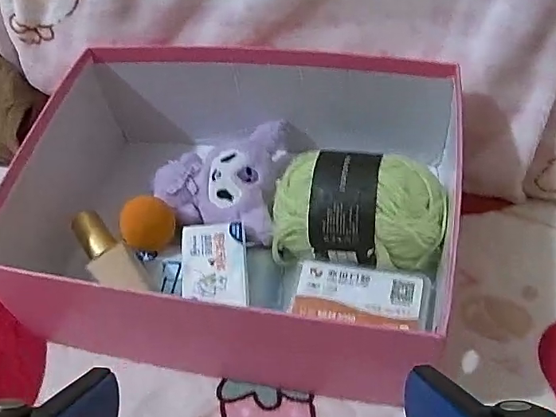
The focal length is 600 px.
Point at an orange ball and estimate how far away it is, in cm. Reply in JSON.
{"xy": [148, 222], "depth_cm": 41.8}
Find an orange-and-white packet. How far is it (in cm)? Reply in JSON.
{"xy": [363, 302], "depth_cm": 37.6}
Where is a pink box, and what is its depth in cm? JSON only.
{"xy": [220, 338], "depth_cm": 33.5}
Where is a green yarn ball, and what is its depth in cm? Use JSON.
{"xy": [359, 206], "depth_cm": 37.3}
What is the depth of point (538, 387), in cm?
35.2
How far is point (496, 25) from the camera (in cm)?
38.1
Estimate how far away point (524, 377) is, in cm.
36.0
